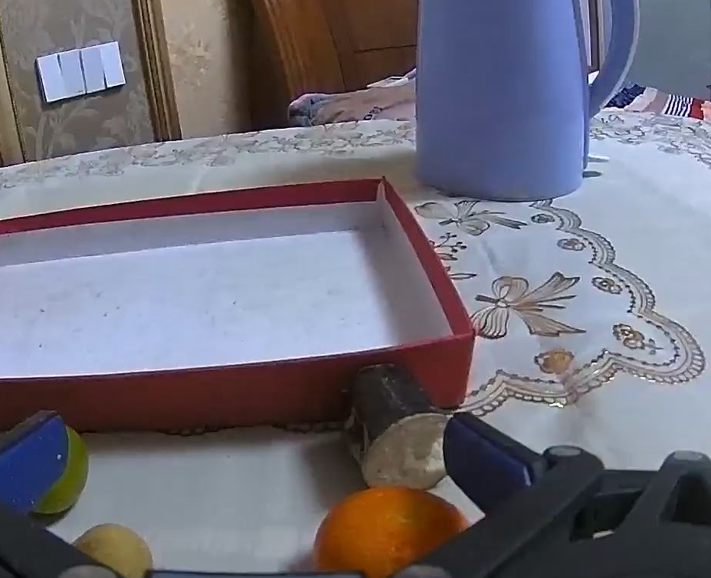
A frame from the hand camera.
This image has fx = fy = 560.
> What's the depth of the shallow red box at pixel (135, 398) in this frame?
Approximately 0.201 metres.
> What's the depth of the point at (418, 188) in this frame?
Approximately 0.467 metres.
> What's the depth of the small yellowish fruit at pixel (117, 548) in this frame?
Approximately 0.140 metres.
